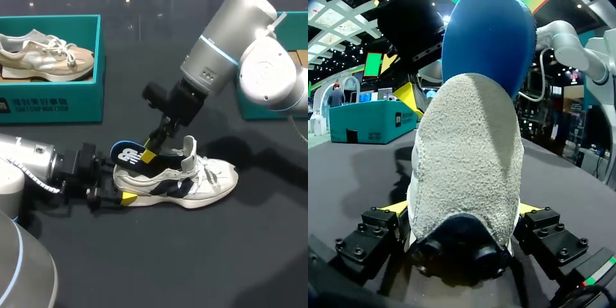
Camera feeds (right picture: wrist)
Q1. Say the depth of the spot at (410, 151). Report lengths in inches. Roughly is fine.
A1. Roughly 14 in from the viewpoint.

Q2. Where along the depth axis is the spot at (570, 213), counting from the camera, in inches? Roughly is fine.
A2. Somewhere near 5 in.

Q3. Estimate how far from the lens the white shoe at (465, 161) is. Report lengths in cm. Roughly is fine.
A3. Somewhere near 6 cm.

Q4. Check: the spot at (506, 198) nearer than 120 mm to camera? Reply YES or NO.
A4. YES

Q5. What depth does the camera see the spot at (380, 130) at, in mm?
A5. Its depth is about 370 mm.

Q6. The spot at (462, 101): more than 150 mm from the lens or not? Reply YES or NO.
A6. NO

